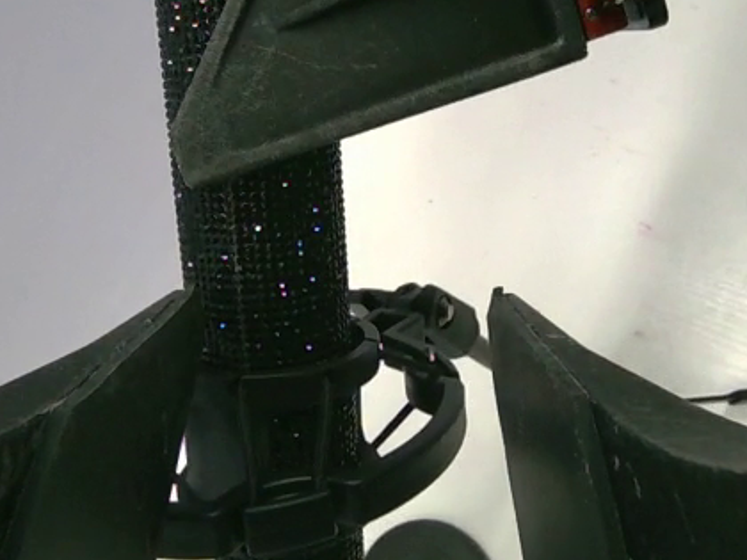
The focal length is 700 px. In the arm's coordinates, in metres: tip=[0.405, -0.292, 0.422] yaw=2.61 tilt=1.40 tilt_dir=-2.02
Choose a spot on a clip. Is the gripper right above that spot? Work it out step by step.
Clip: at (281, 447)
Spot straight below the gripper: (384, 339)
Offset right in the image ≈ -0.021 m
Offset up in the image ≈ -0.024 m
Image right, in the arm's axes = (cos(yaw), sin(yaw)) = (cos(2.61), sin(2.61)) = (-0.862, 0.507)
Image up, in the arm's axes = (-sin(yaw), cos(yaw)) = (-0.507, -0.862)
Move = offset right * image right + offset up * image up = -0.021 * (-0.862, 0.507) + (-0.024) * (-0.507, -0.862) = (0.030, 0.010) m
New position = tip + move = (0.405, -0.292) + (0.030, 0.010) = (0.435, -0.282) m
Length of the move = sqrt(0.030^2 + 0.010^2) = 0.032 m
Lined up (within 0.02 m)? 0.032 >= 0.02, so no
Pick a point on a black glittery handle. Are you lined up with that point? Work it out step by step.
Black glittery handle: at (255, 233)
Spot straight below the gripper: (384, 339)
Offset right in the image ≈ -0.014 m
Offset up in the image ≈ 0.015 m
Image right, in the arm's axes = (cos(yaw), sin(yaw)) = (cos(2.61), sin(2.61)) = (-0.862, 0.507)
Image up, in the arm's axes = (-sin(yaw), cos(yaw)) = (-0.507, -0.862)
Move = offset right * image right + offset up * image up = -0.014 * (-0.862, 0.507) + 0.015 * (-0.507, -0.862) = (0.004, -0.020) m
New position = tip + move = (0.405, -0.292) + (0.004, -0.020) = (0.409, -0.312) m
Length of the move = sqrt(0.004^2 + (-0.020)^2) = 0.02040 m
Lined up (within 0.02 m)? 0.02040 >= 0.02, so no
